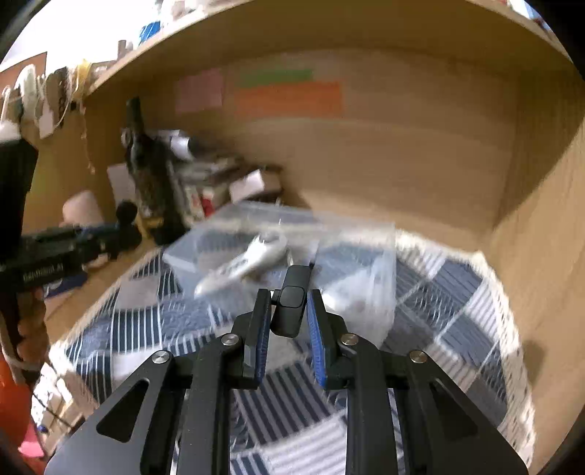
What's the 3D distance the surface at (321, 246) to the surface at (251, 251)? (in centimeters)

Measured in 3D, the distance from the surface at (321, 246) to the surface at (251, 251) is 11.9 cm.

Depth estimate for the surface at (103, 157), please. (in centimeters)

Relative to the camera, the surface at (103, 157) sits at a depth of 34.6 cm.

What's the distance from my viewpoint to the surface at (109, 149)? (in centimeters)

The estimated depth of the surface at (109, 149) from the camera is 35.4 cm.

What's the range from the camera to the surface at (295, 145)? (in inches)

From the viewpoint of this photo, the surface at (295, 145) is 15.2 in away.

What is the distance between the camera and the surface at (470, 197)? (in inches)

The surface at (470, 197) lies at roughly 11.4 in from the camera.

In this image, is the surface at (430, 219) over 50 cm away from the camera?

Nope.

